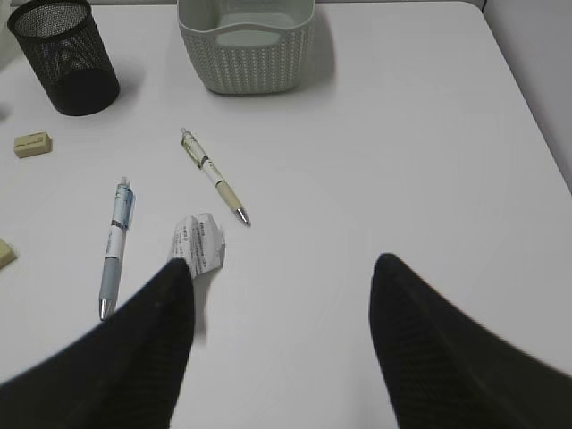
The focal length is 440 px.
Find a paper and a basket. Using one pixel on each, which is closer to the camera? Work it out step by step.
Paper: at (197, 239), depth ≈ 36.1 cm
Basket: at (248, 46), depth ≈ 44.6 cm
Depths: 36.1 < 44.6
Closer: paper
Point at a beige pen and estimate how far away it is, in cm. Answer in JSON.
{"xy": [199, 156], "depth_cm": 44.8}
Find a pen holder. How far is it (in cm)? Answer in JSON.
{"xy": [58, 64], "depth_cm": 44.5}
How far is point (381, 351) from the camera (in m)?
0.112
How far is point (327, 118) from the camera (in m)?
0.488
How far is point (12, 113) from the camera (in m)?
0.504
